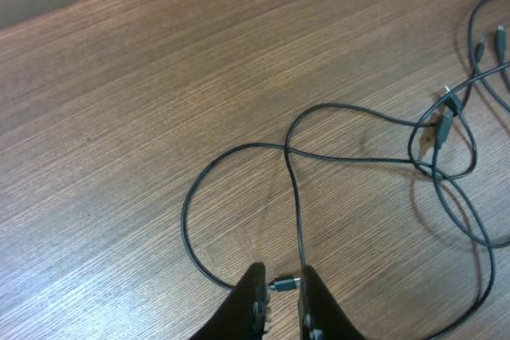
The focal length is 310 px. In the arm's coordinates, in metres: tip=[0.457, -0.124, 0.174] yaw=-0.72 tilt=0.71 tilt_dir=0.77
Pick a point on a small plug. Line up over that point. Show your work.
Small plug: at (286, 283)
Where the gripper would land: (268, 258)
Error right in the image ≈ 0.016 m
Error up in the image ≈ -0.020 m
Image right, in the arm's axes = (cos(yaw), sin(yaw)) = (cos(-0.72), sin(-0.72)) = (0.752, -0.659)
Image up, in the arm's axes = (-sin(yaw), cos(yaw)) = (0.659, 0.752)
Move = error right × image right + error up × image up = 0.016 × (0.752, -0.659) + (-0.020) × (0.659, 0.752) = (-0.001, -0.026) m
New position = tip + move = (0.457, -0.124) + (-0.001, -0.026) = (0.456, -0.150) m
Length of the move = √((-0.001)² + (-0.026)²) = 0.026 m
Lined up to begin with (within 0.02 m)? 0.026 ≥ 0.02, so no
